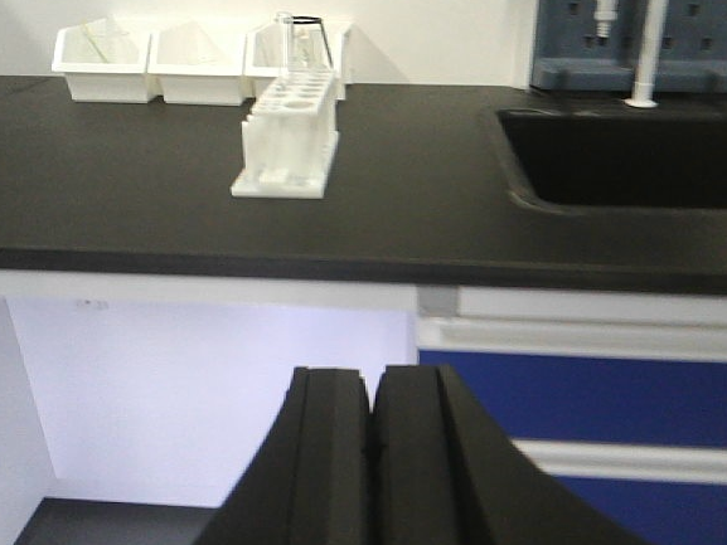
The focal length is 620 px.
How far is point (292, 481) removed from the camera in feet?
0.295

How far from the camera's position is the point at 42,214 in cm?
63.5

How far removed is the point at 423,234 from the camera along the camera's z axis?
0.595 m

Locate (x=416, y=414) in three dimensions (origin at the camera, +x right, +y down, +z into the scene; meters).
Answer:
(0.009, 0.024, 0.108)

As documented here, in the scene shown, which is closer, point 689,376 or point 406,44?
point 689,376

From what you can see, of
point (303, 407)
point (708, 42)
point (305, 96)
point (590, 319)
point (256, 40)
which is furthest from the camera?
point (708, 42)

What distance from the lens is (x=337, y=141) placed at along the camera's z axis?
86.4 centimetres

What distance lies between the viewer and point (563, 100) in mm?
1069

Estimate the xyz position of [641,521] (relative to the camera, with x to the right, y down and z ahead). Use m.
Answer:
(0.301, 0.270, 0.690)

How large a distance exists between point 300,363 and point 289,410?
3.121ft

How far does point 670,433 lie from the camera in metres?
0.634

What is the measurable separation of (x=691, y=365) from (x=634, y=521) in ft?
0.676

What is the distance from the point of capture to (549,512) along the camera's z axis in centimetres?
7.9

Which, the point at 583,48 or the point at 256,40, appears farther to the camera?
the point at 583,48

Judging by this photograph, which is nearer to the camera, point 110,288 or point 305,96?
point 110,288

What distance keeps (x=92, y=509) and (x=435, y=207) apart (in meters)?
0.998

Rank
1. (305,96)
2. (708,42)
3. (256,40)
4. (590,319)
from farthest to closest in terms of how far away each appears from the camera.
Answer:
(708,42)
(256,40)
(305,96)
(590,319)

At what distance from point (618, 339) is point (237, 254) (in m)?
0.360

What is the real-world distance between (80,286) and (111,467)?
29.15 inches

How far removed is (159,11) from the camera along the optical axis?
118.4 centimetres

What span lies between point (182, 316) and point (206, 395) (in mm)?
162

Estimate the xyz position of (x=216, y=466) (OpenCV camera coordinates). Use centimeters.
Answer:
(-26.9, 35.5, 116.7)

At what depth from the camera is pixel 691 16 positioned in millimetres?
1090
